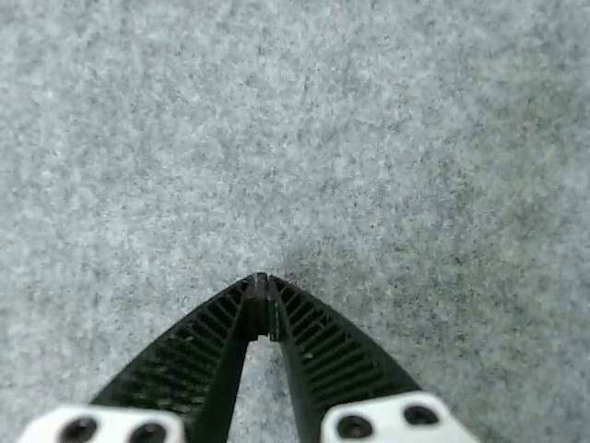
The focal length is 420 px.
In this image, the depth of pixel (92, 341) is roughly 16.1 centimetres.
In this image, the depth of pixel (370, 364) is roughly 9.0 centimetres.
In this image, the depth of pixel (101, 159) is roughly 16.7 centimetres.
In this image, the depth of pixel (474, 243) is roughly 14.5 centimetres.
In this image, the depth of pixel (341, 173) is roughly 15.4 centimetres.
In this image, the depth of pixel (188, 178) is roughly 16.1 centimetres.
